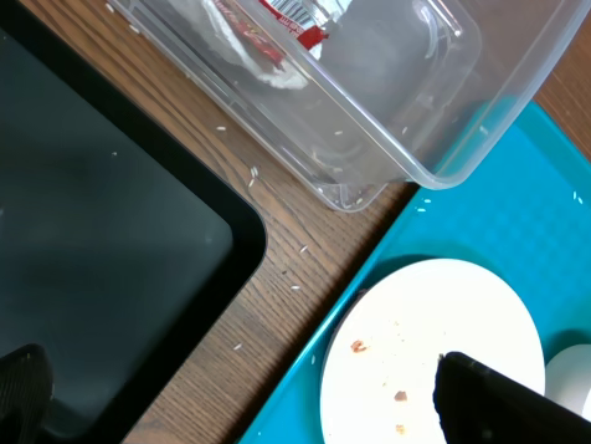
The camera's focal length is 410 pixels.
Horizontal direction for moving the black tray at column 49, row 231 to the white plate at column 443, row 309? (left/right)
=> right
To reach the black tray at column 49, row 231 in this image, which way should the white plate at column 443, row 309 go vertically?
=> up
moving the gripper 7.1 cm forward: do the fingertips end up short of the white plate at column 443, row 309?
=> yes
Is 30 cm of forward travel too little to carry the fingertips to the point where they line up with the black tray at column 49, row 231?
=> no
